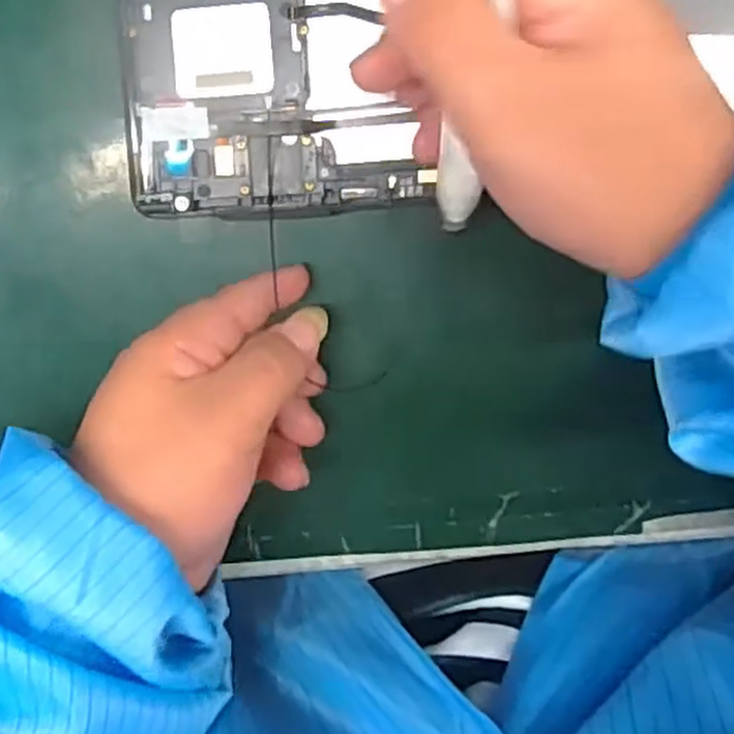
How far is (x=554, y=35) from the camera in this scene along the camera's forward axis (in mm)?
179

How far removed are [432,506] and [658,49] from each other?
0.190 meters

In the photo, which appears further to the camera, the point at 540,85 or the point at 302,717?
the point at 302,717

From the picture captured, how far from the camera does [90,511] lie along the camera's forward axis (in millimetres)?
214

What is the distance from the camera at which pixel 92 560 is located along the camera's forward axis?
0.692 ft

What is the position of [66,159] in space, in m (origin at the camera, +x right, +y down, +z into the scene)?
(-0.112, -0.078, 0.281)

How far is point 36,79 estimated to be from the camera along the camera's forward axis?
0.273 m

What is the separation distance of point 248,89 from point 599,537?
0.683 feet

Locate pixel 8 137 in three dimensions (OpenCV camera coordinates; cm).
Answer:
(-13.4, -8.6, 27.9)

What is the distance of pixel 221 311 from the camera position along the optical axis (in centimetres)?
26.1

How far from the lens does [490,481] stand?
312 mm

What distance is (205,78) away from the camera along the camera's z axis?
0.247m

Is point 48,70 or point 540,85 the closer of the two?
point 540,85

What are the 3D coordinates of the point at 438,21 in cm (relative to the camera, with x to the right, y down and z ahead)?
(1.6, -8.3, 18.2)

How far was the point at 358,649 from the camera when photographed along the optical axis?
28.8cm

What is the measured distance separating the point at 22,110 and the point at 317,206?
4.69 inches

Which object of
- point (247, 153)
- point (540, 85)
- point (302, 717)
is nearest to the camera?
point (540, 85)

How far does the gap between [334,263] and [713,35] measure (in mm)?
142

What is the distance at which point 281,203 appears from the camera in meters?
0.259

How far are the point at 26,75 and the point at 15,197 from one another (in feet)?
0.148

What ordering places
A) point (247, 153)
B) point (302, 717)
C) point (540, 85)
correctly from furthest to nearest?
point (302, 717) > point (247, 153) > point (540, 85)

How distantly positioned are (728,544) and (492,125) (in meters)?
0.204

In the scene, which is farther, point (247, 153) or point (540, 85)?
point (247, 153)
